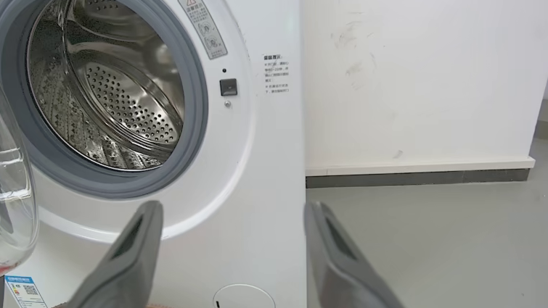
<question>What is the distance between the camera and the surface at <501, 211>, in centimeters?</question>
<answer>102.0 centimeters</answer>
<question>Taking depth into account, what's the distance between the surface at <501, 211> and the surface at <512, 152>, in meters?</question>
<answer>0.206 meters</answer>
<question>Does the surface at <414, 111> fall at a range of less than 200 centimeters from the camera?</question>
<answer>yes</answer>
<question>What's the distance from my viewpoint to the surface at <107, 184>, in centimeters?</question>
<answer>56.0 centimeters</answer>
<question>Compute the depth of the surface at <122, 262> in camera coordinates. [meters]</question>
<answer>0.081 meters</answer>
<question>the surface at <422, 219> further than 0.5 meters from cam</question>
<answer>yes</answer>
